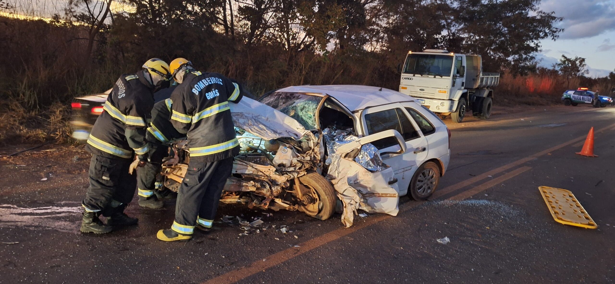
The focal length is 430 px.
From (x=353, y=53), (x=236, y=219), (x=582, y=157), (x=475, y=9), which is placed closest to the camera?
(x=236, y=219)

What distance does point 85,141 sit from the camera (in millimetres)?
7027

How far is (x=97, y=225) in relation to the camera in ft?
12.8

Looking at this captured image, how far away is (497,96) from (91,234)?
27.2m

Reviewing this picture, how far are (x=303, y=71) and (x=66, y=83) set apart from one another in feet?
24.9

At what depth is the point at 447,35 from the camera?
2298 centimetres

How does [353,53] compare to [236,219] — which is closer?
[236,219]

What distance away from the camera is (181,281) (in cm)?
319

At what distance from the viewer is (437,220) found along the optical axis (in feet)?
16.0

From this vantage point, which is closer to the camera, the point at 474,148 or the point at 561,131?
the point at 474,148

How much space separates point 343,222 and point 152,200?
2.09 m

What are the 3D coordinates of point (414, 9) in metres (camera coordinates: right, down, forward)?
(4.84, -5.98, 19.19)

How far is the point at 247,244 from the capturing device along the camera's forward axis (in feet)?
12.8

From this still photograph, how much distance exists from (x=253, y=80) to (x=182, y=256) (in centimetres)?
1066

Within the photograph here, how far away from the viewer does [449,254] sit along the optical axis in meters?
4.03

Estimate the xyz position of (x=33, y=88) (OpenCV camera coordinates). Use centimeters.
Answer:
(-557, -109, 863)

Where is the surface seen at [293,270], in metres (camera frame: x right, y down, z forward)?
(-0.12, 1.06, 3.48)

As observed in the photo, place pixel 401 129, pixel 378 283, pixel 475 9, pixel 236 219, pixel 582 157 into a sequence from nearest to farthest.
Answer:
1. pixel 378 283
2. pixel 236 219
3. pixel 401 129
4. pixel 582 157
5. pixel 475 9

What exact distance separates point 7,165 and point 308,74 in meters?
10.6

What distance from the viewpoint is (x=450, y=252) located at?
4070 mm

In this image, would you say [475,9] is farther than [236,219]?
Yes

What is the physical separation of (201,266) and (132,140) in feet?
4.16

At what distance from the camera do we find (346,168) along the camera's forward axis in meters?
4.49
